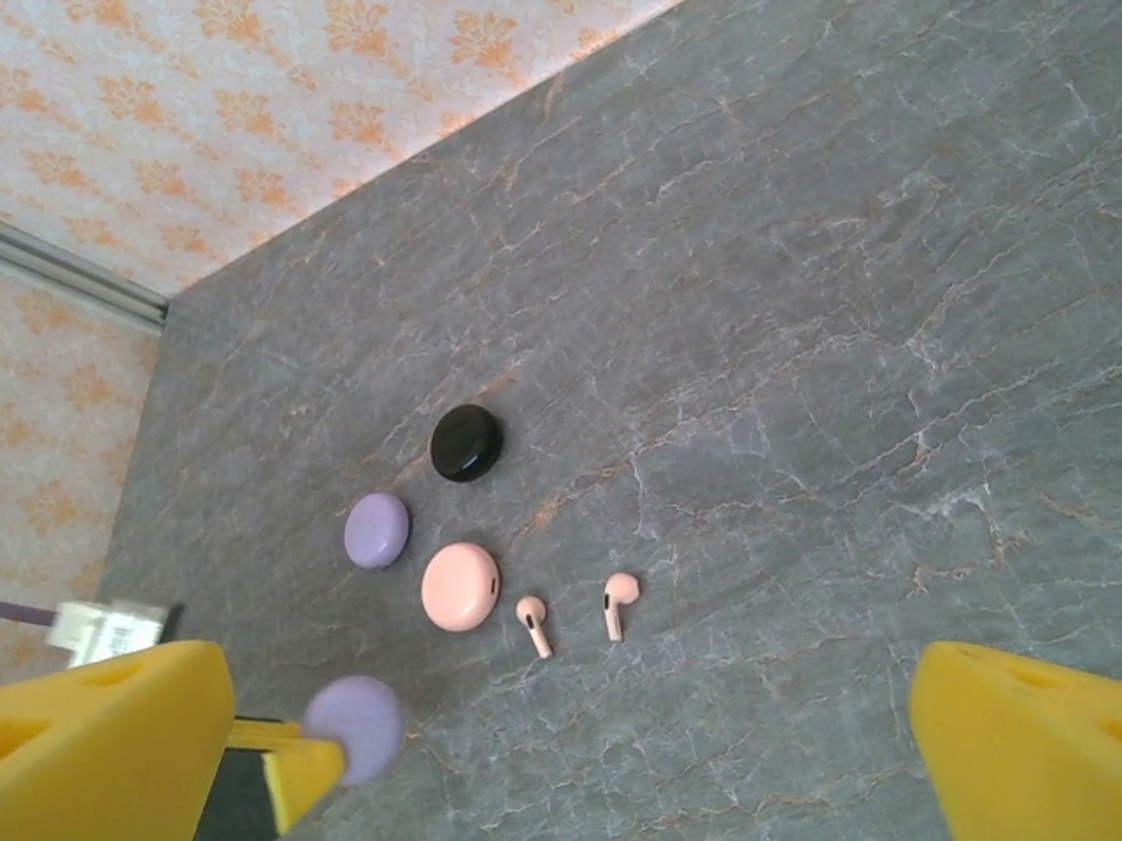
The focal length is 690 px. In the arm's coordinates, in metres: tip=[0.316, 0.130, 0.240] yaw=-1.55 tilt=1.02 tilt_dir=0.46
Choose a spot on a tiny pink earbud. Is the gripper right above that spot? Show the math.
Tiny pink earbud: at (621, 591)
Where the gripper would land: (907, 704)
Offset right in the picture ≈ -0.118 m
Offset up in the picture ≈ 0.053 m
Picture right, in the arm's axes = (cos(yaw), sin(yaw)) = (cos(-1.55), sin(-1.55)) = (0.021, -1.000)
Picture up, in the arm's axes = (-sin(yaw), cos(yaw)) = (1.000, 0.021)
Move = offset right * picture right + offset up * picture up = -0.118 * (0.021, -1.000) + 0.053 * (1.000, 0.021) = (0.051, 0.119) m
Goal = tip + move = (0.316, 0.130) + (0.051, 0.119) = (0.367, 0.249) m
Length of the move = sqrt(0.051^2 + 0.119^2) = 0.129 m
Lined up (within 0.02 m)? 0.129 >= 0.02, so no
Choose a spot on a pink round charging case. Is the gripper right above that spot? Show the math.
Pink round charging case: at (461, 573)
Where the gripper would land: (907, 704)
Offset right in the picture ≈ -0.214 m
Offset up in the picture ≈ 0.071 m
Picture right, in the arm's axes = (cos(yaw), sin(yaw)) = (cos(-1.55), sin(-1.55)) = (0.021, -1.000)
Picture up, in the arm's axes = (-sin(yaw), cos(yaw)) = (1.000, 0.021)
Move = offset right * picture right + offset up * picture up = -0.214 * (0.021, -1.000) + 0.071 * (1.000, 0.021) = (0.067, 0.215) m
Goal = tip + move = (0.316, 0.130) + (0.067, 0.215) = (0.383, 0.345) m
Length of the move = sqrt(0.067^2 + 0.215^2) = 0.225 m
Lined up (within 0.02 m)? 0.225 >= 0.02, so no
